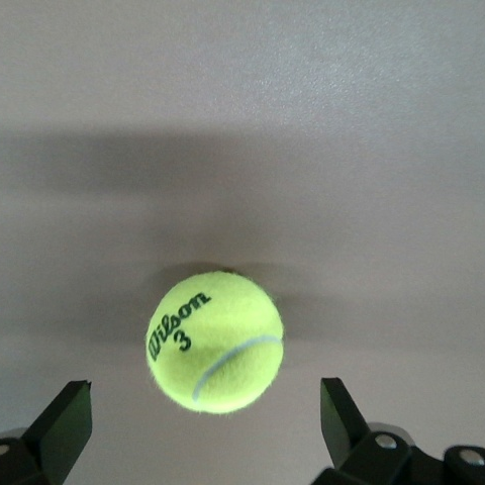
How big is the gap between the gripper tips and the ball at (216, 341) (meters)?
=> approx 0.019 meters
